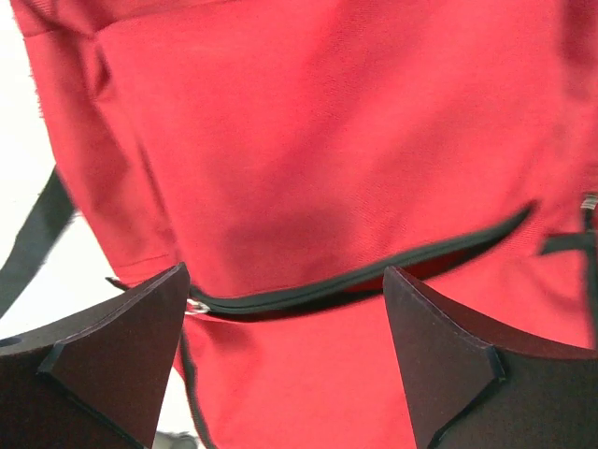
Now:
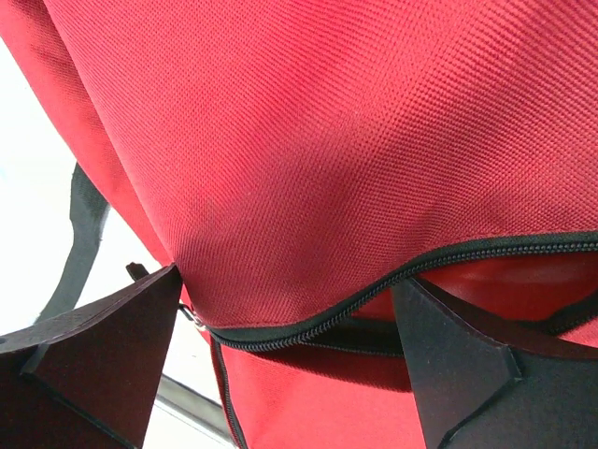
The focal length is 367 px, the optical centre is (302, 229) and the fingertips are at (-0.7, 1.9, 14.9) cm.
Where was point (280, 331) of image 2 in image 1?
[286, 293]
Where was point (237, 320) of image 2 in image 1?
[251, 289]
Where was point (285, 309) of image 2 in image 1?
[295, 280]
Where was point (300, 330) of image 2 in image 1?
[300, 294]
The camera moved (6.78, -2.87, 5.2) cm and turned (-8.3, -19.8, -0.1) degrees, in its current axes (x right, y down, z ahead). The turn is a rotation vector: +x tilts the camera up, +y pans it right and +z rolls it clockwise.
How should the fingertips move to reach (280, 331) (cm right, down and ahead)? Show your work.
Same point in image 1: (286, 293)
Lens distortion: small
Without the rotation = (286, 293) rotated by (8.3, 19.8, 0.1) degrees = (416, 240)
Shift in x = 416 - 280 = 136 px
Pixels from centre = 416 - 302 = 114 px
Depth = (focal length * move right - pixels from centre * move ahead) / shift = (367 * 6.78 - 114 * 5.2) / 136 = (2488.26 - 592.8) / 136 = 1895.46 / 136 = 13.9 cm
Right of the camera = (x - centre x) * depth / focal length = (280 - 302) * 13.9 / 367 = -0.8 cm
Down from the camera = (y - centre y) * depth / focal length = (331 - 229) * 13.9 / 367 = 3.9 cm
From the fingertips = (right, down, depth) - fingertips = (-0.8, 3.9, 13.9) - (-0.7, 1.9, 14.9) = (-0.1, 2.0, -1.0) cm
Between the fingers? yes
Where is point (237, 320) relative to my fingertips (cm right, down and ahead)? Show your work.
Same point in image 1: (251, 289)
Lens distortion: small
Without the rotation = (251, 289) rotated by (8.3, 19.8, 0.1) degrees = (379, 235)
Shift in x = 379 - 237 = 142 px
Pixels from centre = 379 - 302 = 77 px
Depth = (focal length * move right - pixels from centre * move ahead) / shift = (367 * 6.78 - 77 * 5.2) / 142 = (2488.26 - 400.4) / 142 = 2087.86 / 142 = 14.7 cm
Right of the camera = (x - centre x) * depth / focal length = (237 - 302) * 14.7 / 367 = -2.6 cm
Down from the camera = (y - centre y) * depth / focal length = (320 - 229) * 14.7 / 367 = 3.6 cm
From the fingertips = (right, down, depth) - fingertips = (-2.6, 3.6, 14.7) - (-0.7, 1.9, 14.9) = (-1.9, 1.7, -0.2) cm
Between the fingers? yes
